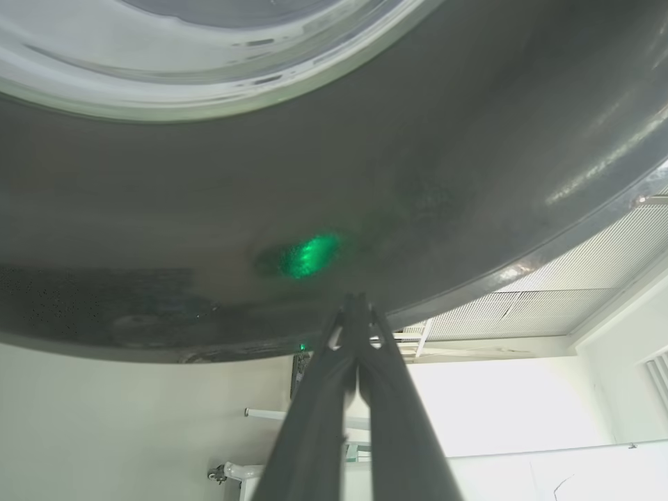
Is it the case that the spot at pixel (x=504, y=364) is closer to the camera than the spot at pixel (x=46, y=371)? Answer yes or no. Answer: no
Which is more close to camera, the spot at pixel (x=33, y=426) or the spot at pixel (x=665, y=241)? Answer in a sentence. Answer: That would be the spot at pixel (x=33, y=426).
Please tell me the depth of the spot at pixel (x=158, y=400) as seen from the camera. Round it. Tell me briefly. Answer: 33 inches or so.
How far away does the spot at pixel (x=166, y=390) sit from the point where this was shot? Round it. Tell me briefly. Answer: Roughly 35 inches.
